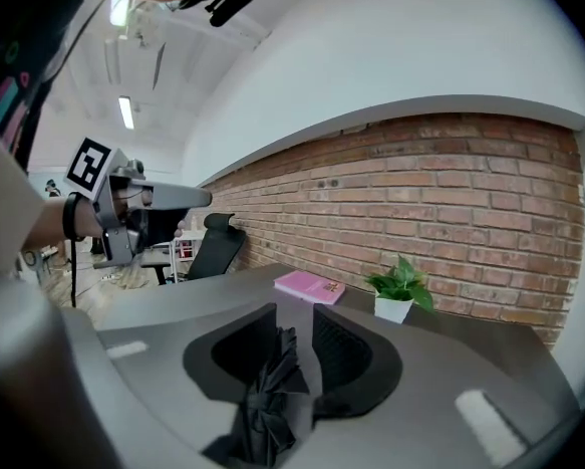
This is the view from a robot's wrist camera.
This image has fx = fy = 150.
the surface at [390, 217] depth value (inches): 18.6
the surface at [390, 217]–the surface at [260, 102] distance (inches): 39.7
distance from the surface at [406, 290] to the surface at [242, 136] (inches): 47.5
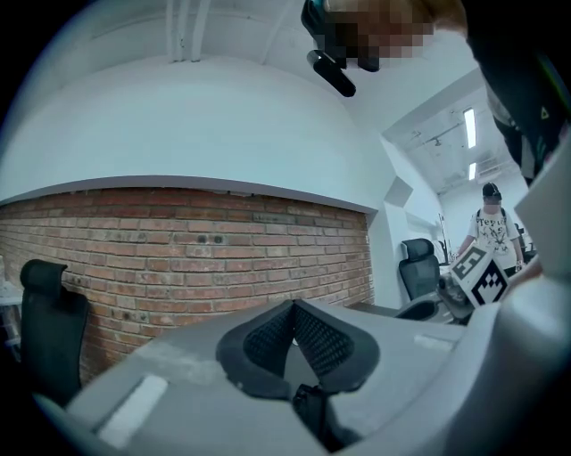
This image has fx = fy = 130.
the surface at [227, 296] depth value (inches): 20.0
the surface at [208, 180]–the surface at [368, 186] distance (inches): 40.2
distance from the surface at [370, 136] to the surface at [227, 296] (inches): 59.2
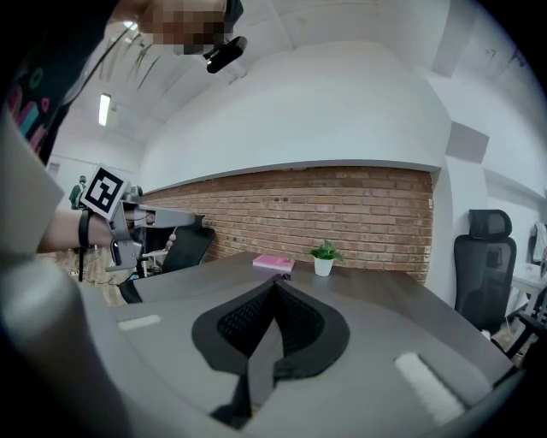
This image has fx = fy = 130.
the surface at [355, 304] depth value (inches): 14.2
the surface at [269, 221]–the surface at [175, 148] distance (inches): 74.7
distance from the surface at [369, 135] to the surface at [355, 304] (inches): 34.2
